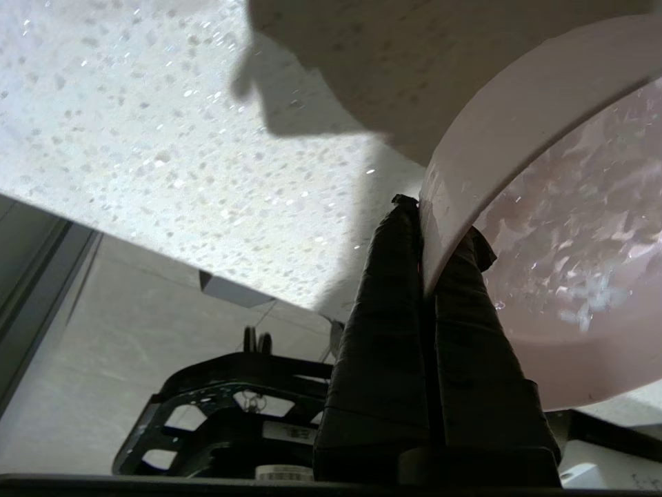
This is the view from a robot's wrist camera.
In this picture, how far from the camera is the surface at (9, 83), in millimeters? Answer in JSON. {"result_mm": 156}
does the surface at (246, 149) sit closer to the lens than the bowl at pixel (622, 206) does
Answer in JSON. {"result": false}
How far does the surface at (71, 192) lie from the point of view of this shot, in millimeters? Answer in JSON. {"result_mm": 185}
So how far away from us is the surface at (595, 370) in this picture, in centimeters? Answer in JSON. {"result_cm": 16.1}
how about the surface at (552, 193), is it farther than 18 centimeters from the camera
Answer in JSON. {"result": false}
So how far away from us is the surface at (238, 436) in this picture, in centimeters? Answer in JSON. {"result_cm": 23.1}
